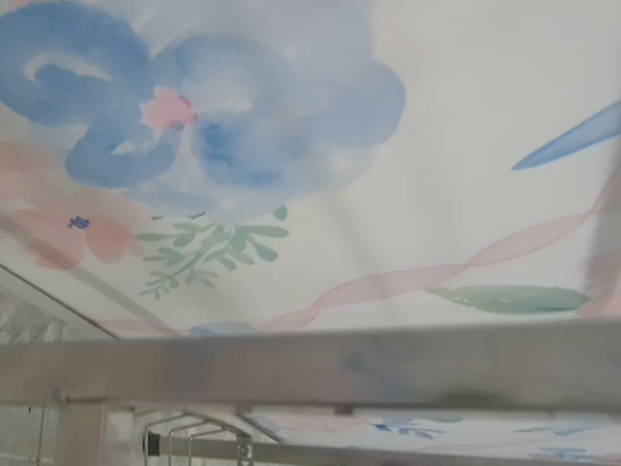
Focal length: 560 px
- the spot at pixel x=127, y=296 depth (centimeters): 36.2
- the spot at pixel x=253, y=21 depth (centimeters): 16.8
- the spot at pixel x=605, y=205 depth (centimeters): 29.2
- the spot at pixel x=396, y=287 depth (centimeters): 36.6
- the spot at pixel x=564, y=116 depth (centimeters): 23.1
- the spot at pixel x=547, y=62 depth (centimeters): 20.4
